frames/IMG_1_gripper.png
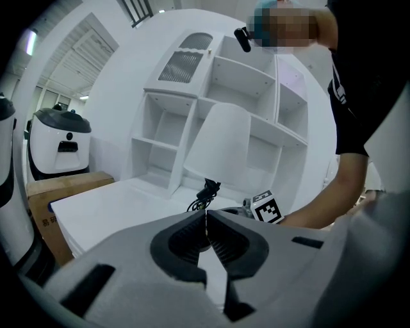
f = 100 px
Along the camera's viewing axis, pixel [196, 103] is 410 mm out.
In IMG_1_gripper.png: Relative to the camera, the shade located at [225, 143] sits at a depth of 182 mm.
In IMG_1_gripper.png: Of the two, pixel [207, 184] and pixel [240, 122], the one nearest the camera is pixel [240, 122].
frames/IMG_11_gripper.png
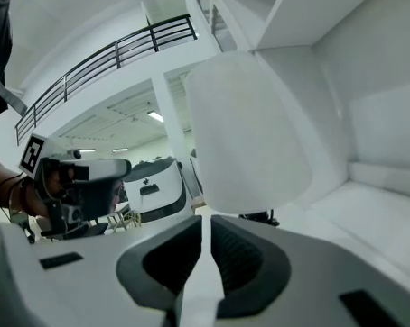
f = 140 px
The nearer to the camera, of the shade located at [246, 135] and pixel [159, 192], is the shade located at [246, 135].
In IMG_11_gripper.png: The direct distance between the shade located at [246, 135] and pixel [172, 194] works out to 1149 mm.
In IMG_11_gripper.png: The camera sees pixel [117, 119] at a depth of 3215 mm.
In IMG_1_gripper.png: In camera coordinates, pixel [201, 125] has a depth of 641 mm.
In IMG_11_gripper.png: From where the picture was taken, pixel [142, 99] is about 2772 mm away.
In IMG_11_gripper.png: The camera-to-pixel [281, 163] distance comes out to 124 mm.
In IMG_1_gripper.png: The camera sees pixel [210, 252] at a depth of 216 mm.
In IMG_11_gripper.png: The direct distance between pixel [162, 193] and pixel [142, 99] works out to 2602 mm.
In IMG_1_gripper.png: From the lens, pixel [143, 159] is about 556 mm away.
